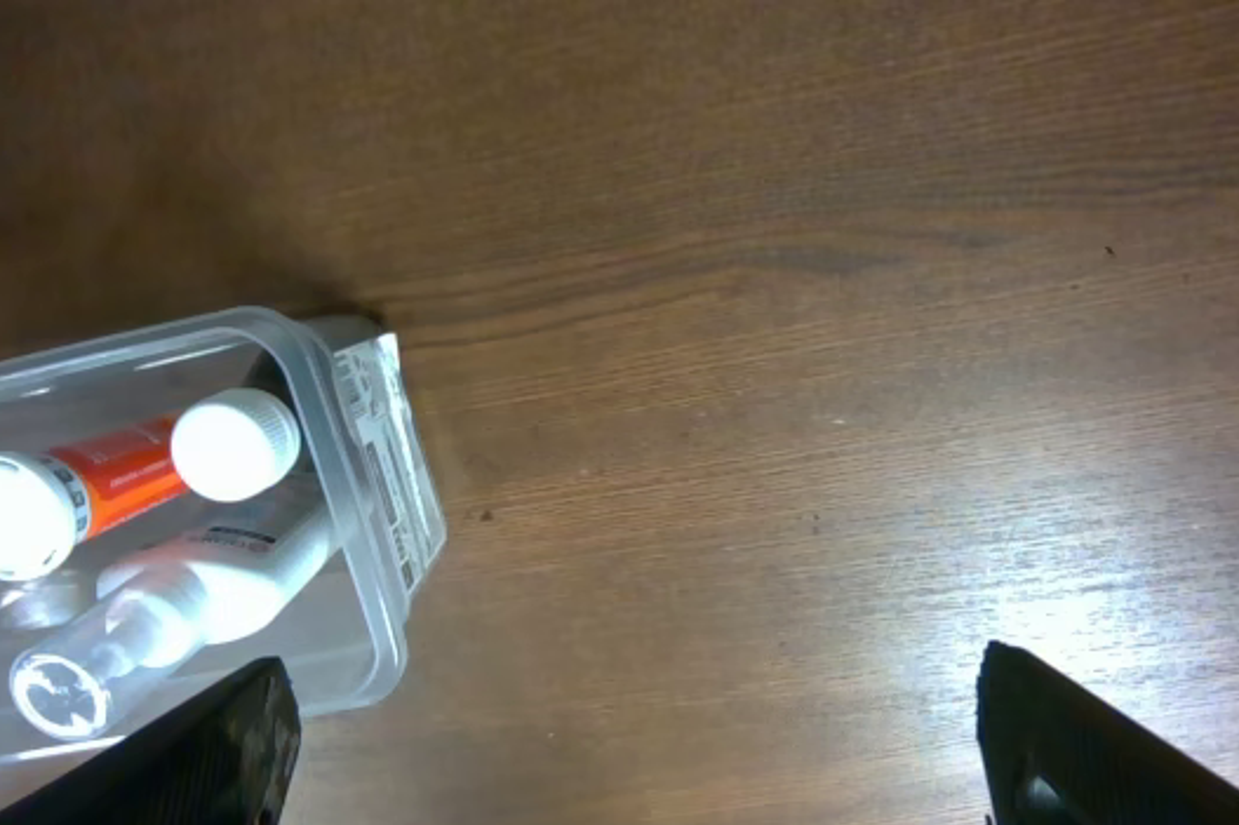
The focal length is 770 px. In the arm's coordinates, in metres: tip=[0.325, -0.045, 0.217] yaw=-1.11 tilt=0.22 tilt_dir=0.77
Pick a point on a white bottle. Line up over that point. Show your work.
White bottle: pixel (198, 588)
Going straight down, the gripper lands at: (647, 384)
Error right in the picture ≈ -0.137 m
Error up in the picture ≈ -0.048 m
Picture right, in the arm's axes = (cos(yaw), sin(yaw)) = (cos(-1.11), sin(-1.11)) = (0.445, -0.896)
Picture up, in the arm's axes = (-sin(yaw), cos(yaw)) = (0.896, 0.445)
Move = error right · picture right + error up · picture up = -0.137 · (0.445, -0.896) + (-0.048) · (0.896, 0.445) = (-0.104, 0.101) m
New position = tip + move = (0.325, -0.045) + (-0.104, 0.101) = (0.221, 0.056) m
Length of the move = √((-0.104)² + 0.101²) = 0.145 m
Lined up before the move (within 0.02 m)? 0.145 ≥ 0.02, so no
